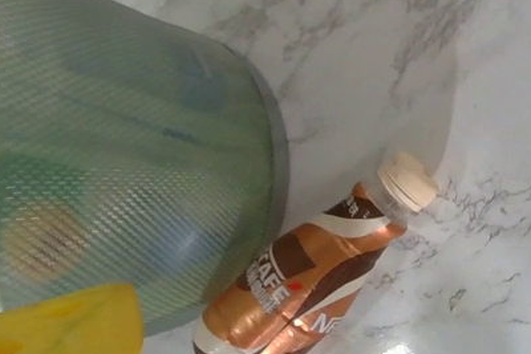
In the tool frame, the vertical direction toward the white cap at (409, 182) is down.
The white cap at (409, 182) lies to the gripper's right.
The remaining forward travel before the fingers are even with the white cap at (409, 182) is 16.3 centimetres.
